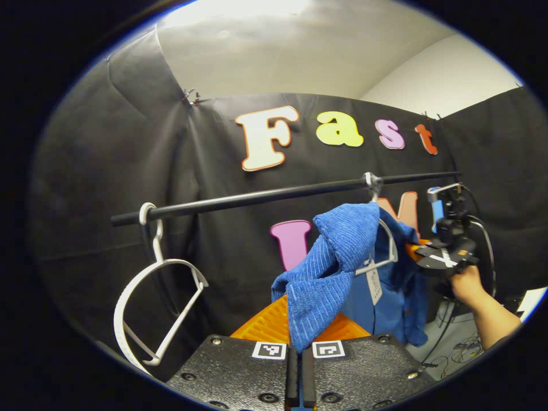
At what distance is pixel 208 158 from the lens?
67.7 centimetres

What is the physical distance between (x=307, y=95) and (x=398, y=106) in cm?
139.2

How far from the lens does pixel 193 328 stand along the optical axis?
385mm

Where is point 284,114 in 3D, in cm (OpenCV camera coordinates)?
(3.3, -44.2, 69.1)

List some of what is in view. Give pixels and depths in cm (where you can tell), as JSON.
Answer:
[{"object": "black rail", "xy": [275, 197], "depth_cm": 23.4}, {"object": "blue garment", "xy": [332, 268]}, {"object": "white hanger", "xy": [383, 251]}]

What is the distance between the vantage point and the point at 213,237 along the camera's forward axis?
1.993ft

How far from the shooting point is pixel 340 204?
2.218 ft

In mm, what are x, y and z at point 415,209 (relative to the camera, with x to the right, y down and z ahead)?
(690, 22, 702)

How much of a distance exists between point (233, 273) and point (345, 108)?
0.998 meters

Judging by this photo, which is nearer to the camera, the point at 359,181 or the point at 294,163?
the point at 359,181

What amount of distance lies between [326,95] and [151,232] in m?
1.004

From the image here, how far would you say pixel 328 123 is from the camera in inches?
28.69

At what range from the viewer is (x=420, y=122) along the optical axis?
2.844 ft

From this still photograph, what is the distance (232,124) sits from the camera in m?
0.701

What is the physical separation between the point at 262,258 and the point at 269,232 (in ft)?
0.357

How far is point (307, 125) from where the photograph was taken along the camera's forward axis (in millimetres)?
717

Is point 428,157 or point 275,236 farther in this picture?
point 428,157

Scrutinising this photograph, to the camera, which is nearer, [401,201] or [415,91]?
[401,201]
